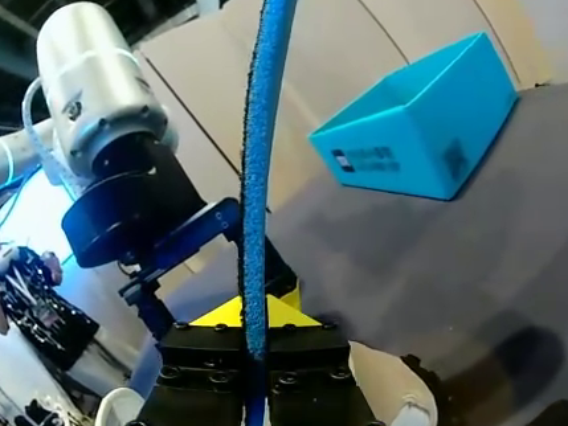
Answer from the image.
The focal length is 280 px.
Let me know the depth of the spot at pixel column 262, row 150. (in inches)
2.8
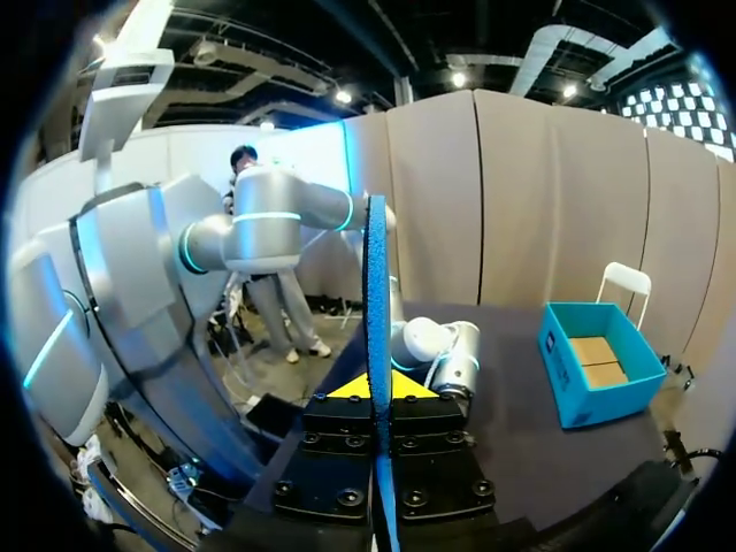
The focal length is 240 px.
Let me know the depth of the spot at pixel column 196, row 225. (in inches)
15.2
